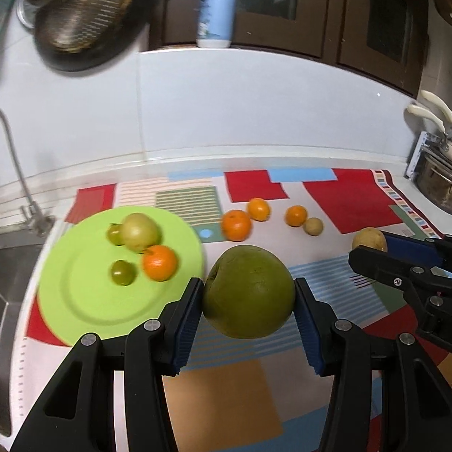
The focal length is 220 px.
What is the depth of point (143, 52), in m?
0.25
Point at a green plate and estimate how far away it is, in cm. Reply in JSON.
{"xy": [77, 298], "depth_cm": 19.4}
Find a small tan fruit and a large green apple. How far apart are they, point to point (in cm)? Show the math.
Small tan fruit: at (313, 226), depth ≈ 31.2 cm
Large green apple: at (248, 291), depth ≈ 9.4 cm
Difference in the image plane ≈ 9.9 cm
Depth difference = 31.2 − 9.4 = 21.8 cm
Straight-line distance = √(difference in the image plane² + depth difference²) = √(9.9² + 21.8²) = 23.9 cm
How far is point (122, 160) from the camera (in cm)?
36.3
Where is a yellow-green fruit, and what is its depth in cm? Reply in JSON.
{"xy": [139, 231], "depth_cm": 23.9}
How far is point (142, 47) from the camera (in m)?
0.26
